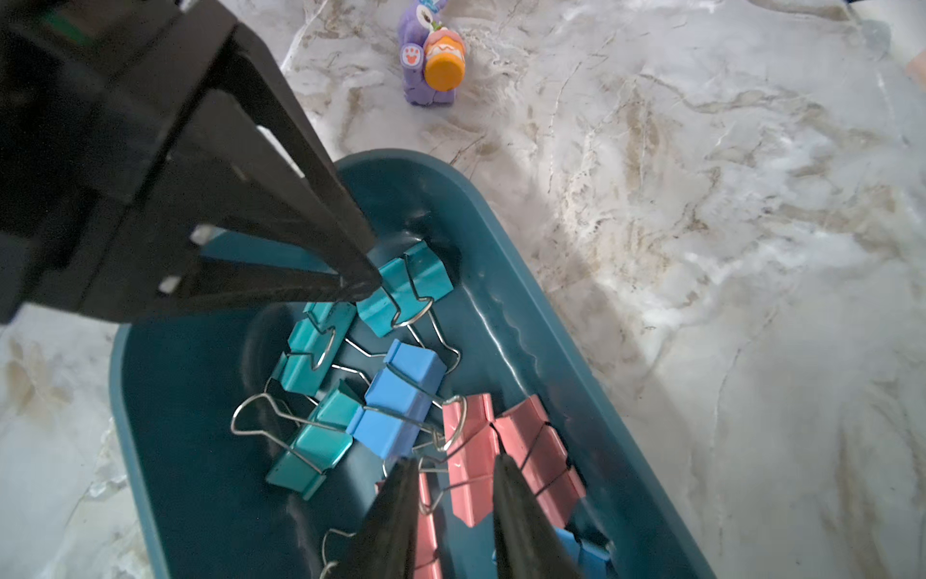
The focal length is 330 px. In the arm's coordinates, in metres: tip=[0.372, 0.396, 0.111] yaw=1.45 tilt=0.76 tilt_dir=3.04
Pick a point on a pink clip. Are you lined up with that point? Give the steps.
Pink clip: pixel (470, 450)
Going straight down, the gripper lands at: (461, 441)
Gap right in the picture ≈ 0.005 m
Gap up in the picture ≈ -0.003 m
Picture right, in the arm's axes = (cos(yaw), sin(yaw)) = (cos(1.45), sin(1.45)) = (0.121, 0.993)
Picture up, in the arm's axes = (-sin(yaw), cos(yaw)) = (-0.993, 0.121)
Move = gap right × picture right + gap up × picture up = 0.005 × (0.121, 0.993) + (-0.003) × (-0.993, 0.121) = (0.004, 0.005) m
New position = tip + move = (0.372, 0.396) + (0.004, 0.005) = (0.376, 0.401) m
Distance to move = √(0.004² + 0.005²) = 0.006 m
Lined up (within 0.02 m)? 0.006 < 0.02, so yes
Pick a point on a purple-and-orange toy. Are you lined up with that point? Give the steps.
Purple-and-orange toy: pixel (430, 61)
Going straight down, the gripper lands at: (461, 441)
Gap right in the picture ≈ -0.018 m
Gap up in the picture ≈ 0.197 m
Picture right, in the arm's axes = (cos(yaw), sin(yaw)) = (cos(1.45), sin(1.45)) = (0.121, 0.993)
Picture up, in the arm's axes = (-sin(yaw), cos(yaw)) = (-0.993, 0.121)
Move = gap right × picture right + gap up × picture up = -0.018 × (0.121, 0.993) + 0.197 × (-0.993, 0.121) = (-0.198, 0.006) m
New position = tip + move = (0.372, 0.396) + (-0.198, 0.006) = (0.174, 0.402) m
Distance to move = √((-0.198)² + 0.006²) = 0.198 m
Lined up (within 0.02 m)? 0.198 ≥ 0.02, so no
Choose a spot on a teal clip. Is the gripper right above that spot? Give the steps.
Teal clip: pixel (410, 280)
Going straight down, the gripper lands at: (461, 441)
Gap right in the picture ≈ -0.027 m
Gap up in the picture ≈ 0.075 m
Picture right, in the arm's axes = (cos(yaw), sin(yaw)) = (cos(1.45), sin(1.45)) = (0.121, 0.993)
Picture up, in the arm's axes = (-sin(yaw), cos(yaw)) = (-0.993, 0.121)
Move = gap right × picture right + gap up × picture up = -0.027 × (0.121, 0.993) + 0.075 × (-0.993, 0.121) = (-0.078, -0.018) m
New position = tip + move = (0.372, 0.396) + (-0.078, -0.018) = (0.294, 0.378) m
Distance to move = √((-0.078)² + (-0.018)²) = 0.080 m
Lined up (within 0.02 m)? 0.080 ≥ 0.02, so no
